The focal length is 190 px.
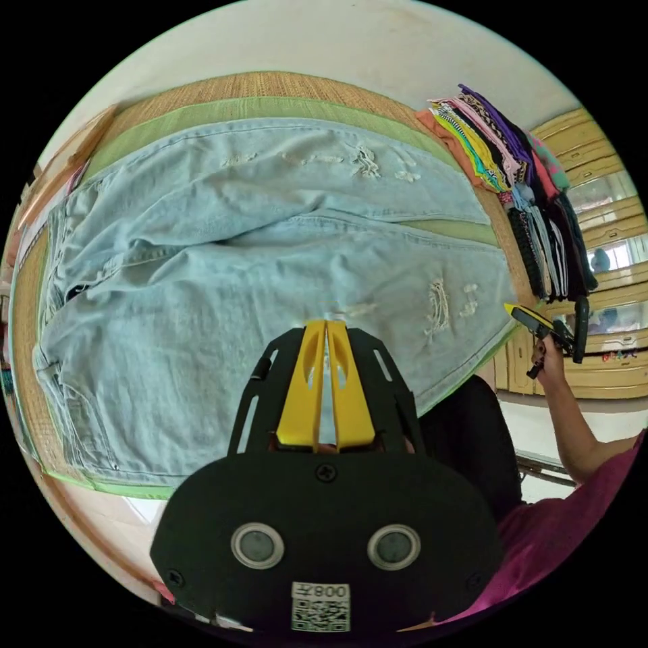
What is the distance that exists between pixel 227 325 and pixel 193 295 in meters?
0.054

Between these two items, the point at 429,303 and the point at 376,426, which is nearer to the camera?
the point at 376,426

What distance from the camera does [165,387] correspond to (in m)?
0.158

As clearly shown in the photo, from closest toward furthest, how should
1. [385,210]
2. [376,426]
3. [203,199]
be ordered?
[376,426], [203,199], [385,210]

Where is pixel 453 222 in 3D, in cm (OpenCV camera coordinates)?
(29.8, -25.3, 35.3)

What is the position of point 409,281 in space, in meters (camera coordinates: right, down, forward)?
(0.124, -0.072, 0.269)

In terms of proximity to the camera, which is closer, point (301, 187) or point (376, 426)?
point (376, 426)

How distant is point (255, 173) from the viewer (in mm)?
199

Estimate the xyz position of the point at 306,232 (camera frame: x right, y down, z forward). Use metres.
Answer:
(-0.026, -0.119, 0.216)

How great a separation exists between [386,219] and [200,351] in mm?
319

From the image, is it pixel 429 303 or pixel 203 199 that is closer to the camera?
pixel 203 199

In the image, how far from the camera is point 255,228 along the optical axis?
7.59 inches

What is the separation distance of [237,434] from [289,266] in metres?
0.189

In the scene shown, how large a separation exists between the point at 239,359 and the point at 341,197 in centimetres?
24.6

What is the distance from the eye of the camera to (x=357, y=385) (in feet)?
0.261

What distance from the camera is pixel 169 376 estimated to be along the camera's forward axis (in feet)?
0.530

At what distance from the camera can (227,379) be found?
185 millimetres

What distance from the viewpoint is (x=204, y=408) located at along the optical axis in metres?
0.172

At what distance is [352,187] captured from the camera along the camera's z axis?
0.861 ft

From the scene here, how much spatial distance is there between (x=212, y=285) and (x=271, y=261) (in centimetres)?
7.3

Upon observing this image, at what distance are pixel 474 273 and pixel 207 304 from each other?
1.644 feet

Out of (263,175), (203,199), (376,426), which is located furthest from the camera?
(263,175)

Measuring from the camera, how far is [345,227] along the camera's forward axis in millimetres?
235
